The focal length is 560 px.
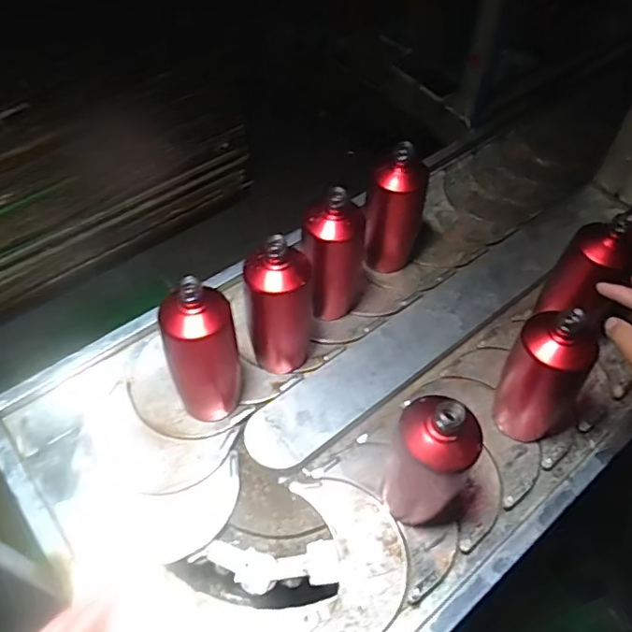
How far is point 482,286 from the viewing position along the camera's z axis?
825mm

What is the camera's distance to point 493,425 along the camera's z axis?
27.92 inches

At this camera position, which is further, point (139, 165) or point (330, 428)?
point (139, 165)

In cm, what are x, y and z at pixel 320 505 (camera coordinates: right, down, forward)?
(0.5, 21.8, 64.4)

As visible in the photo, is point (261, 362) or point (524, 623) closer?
point (261, 362)

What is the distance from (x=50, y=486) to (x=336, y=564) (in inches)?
13.48

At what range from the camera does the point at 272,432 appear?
682mm

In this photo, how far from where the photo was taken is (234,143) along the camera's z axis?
1.654 metres

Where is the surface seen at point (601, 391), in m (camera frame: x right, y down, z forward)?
(0.384, 0.101, 0.751)

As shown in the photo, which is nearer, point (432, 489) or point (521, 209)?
point (432, 489)

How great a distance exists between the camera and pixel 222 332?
618mm

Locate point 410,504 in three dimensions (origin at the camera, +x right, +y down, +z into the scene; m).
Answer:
(0.104, 0.206, 0.610)

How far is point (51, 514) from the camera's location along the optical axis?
2.071ft

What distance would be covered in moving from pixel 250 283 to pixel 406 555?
345mm

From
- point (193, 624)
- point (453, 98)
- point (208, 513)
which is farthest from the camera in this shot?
point (453, 98)

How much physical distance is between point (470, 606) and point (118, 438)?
443 millimetres

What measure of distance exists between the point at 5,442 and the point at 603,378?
30.06 inches

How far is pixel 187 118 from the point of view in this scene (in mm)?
1572

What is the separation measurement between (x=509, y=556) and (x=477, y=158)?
26.96 inches

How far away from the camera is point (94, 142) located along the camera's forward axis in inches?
58.93

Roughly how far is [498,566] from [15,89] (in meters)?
1.532

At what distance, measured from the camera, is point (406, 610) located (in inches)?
22.89

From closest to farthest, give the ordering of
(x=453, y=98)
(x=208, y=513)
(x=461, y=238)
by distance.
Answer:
(x=208, y=513), (x=461, y=238), (x=453, y=98)
